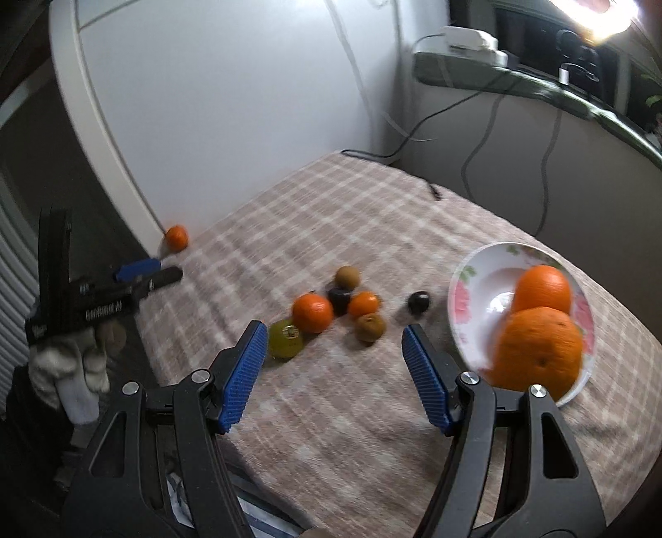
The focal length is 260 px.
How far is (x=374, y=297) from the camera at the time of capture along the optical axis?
234mm

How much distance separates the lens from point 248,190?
416 mm

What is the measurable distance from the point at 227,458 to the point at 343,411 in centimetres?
10.8

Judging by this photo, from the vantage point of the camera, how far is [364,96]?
47.6cm

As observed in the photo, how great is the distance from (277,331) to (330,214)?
19.1 centimetres

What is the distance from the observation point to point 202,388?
6.6 centimetres

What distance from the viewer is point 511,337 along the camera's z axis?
131mm

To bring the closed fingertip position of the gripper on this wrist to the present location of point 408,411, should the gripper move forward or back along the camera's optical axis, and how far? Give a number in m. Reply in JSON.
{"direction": "forward", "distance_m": 0.043}

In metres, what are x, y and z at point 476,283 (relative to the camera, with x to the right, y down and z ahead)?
(0.141, 0.022, 0.222)

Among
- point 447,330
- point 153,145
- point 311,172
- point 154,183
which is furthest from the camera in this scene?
point 311,172

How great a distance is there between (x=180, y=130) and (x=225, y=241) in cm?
18.0

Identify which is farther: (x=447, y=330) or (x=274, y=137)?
(x=274, y=137)

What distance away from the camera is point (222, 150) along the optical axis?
13.56 inches

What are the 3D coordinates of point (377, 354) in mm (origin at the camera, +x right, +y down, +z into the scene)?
(39, 82, 211)

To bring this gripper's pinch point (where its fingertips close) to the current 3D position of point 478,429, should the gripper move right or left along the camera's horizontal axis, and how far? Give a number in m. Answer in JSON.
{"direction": "right", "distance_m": 0.038}

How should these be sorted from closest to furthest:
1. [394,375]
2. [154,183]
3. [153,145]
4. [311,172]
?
[394,375] < [153,145] < [154,183] < [311,172]

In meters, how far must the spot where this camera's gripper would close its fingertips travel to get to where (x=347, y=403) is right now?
0.097

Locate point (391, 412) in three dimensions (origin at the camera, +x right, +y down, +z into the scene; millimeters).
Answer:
(47, 120, 174)

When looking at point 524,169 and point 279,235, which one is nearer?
point 279,235

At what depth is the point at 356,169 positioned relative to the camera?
0.421 meters

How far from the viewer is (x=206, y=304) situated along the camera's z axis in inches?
10.51

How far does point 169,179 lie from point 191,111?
0.346 feet

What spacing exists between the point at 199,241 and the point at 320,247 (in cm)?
19.2

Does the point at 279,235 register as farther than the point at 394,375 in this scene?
Yes

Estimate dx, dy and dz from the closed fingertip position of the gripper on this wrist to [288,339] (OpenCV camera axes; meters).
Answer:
(-0.039, 0.029, 0.078)

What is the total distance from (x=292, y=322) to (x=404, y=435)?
13.8cm

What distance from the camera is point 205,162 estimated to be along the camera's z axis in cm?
33.4
